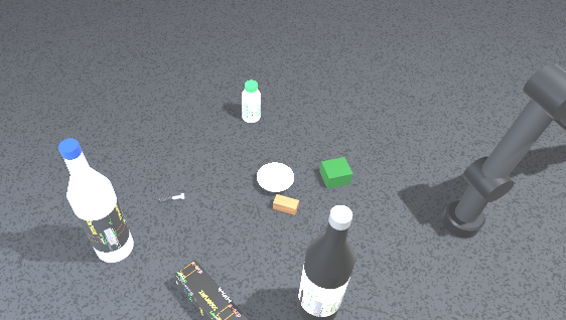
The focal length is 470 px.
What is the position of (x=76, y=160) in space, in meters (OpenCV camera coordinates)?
(-0.321, 0.000, 0.702)

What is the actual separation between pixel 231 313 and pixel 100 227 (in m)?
0.278

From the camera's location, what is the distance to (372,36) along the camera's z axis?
1430 millimetres

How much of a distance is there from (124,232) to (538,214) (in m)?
0.857

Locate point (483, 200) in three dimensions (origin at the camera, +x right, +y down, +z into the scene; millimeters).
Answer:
(375, 77, 904)

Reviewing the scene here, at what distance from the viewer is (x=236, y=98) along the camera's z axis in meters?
1.229

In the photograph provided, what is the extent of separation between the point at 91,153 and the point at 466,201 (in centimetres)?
83.0

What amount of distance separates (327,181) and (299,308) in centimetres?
30.2

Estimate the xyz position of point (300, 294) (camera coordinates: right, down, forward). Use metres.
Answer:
(0.030, 0.234, 0.804)

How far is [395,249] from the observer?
3.122 ft

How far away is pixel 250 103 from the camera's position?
3.681 ft

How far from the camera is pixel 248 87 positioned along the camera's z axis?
43.37 inches

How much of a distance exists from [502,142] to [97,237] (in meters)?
0.731

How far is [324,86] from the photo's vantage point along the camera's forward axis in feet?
4.181

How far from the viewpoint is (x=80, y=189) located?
2.425ft

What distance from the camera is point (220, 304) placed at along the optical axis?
2.653 feet

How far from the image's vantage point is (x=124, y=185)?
1022mm
